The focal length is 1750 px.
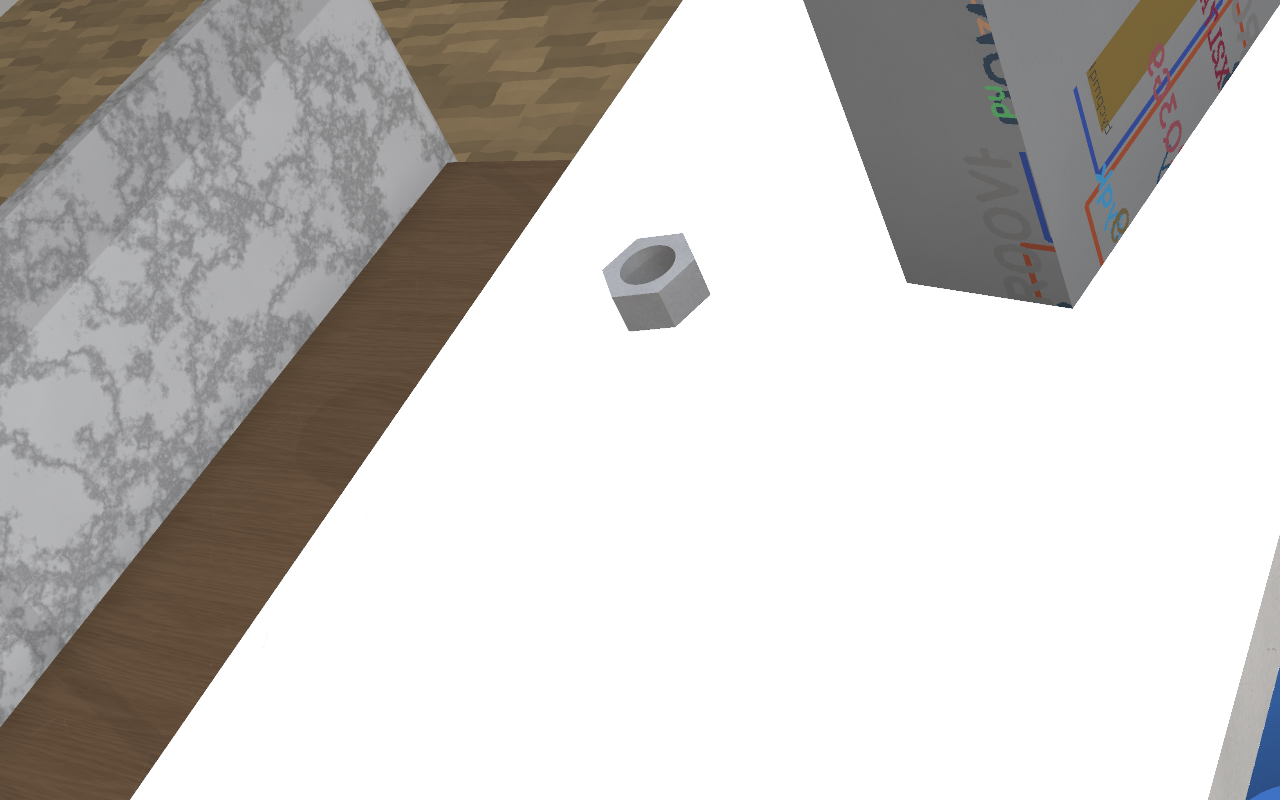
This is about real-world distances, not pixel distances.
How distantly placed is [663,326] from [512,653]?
0.09 meters

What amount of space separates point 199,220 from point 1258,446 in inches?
48.65

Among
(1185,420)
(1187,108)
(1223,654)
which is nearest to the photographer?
(1223,654)

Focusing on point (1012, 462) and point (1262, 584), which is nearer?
point (1262, 584)

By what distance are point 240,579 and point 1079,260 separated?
1.08 meters

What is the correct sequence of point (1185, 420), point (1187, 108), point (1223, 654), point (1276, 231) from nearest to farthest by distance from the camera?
1. point (1223, 654)
2. point (1185, 420)
3. point (1276, 231)
4. point (1187, 108)

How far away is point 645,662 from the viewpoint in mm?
304

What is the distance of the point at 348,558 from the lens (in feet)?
1.17

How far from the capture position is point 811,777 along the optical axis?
27.3cm

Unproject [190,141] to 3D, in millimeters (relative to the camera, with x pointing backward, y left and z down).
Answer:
(-1412, 362, -208)

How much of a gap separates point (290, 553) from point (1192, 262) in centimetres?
106.8

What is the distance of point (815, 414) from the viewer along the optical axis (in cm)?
33.5

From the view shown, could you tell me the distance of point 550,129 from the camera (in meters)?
3.49

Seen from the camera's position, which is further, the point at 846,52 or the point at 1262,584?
the point at 846,52

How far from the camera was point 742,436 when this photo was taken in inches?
13.30

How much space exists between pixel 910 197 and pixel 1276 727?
0.924 ft

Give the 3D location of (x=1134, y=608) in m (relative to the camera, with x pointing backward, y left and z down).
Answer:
(-0.274, -0.077, 0.033)

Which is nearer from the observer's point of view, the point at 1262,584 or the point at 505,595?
the point at 1262,584

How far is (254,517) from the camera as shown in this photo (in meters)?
1.37

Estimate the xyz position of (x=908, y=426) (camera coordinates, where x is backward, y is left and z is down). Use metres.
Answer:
(-0.323, -0.049, 0.005)

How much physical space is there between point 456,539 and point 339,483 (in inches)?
40.65

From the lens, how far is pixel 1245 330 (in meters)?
0.31

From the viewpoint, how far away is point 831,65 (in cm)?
31.9
